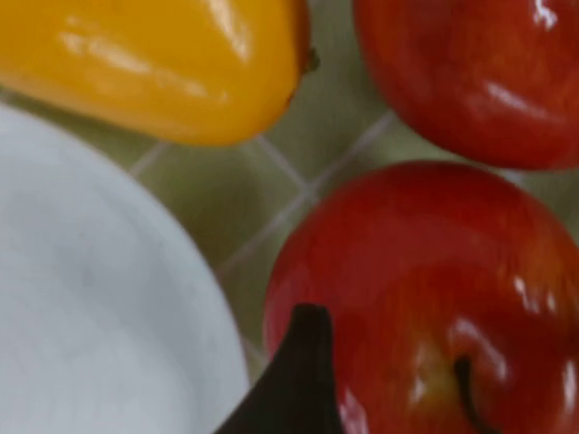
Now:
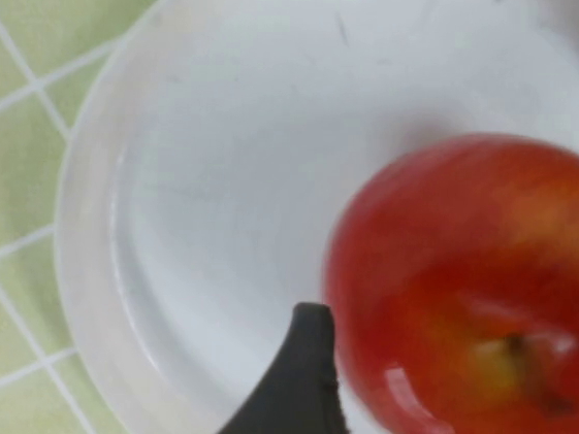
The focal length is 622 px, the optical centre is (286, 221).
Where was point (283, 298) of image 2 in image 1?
out of view
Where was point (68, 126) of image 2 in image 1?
out of view
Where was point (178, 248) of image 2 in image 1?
out of view
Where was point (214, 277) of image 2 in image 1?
out of view
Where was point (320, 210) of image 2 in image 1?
out of view
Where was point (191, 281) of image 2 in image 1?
out of view
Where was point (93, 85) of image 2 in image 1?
out of view
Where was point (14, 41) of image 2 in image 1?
out of view
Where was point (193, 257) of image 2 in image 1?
out of view
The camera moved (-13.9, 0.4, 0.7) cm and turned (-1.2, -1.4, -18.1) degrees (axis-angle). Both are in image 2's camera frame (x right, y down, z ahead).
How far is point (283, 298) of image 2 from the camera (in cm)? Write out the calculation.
Same point in image 1: out of view, so can't triangulate
Depth ~ 20.4 cm
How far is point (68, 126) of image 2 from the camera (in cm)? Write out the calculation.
Same point in image 1: out of view, so can't triangulate
Depth ~ 19.5 cm
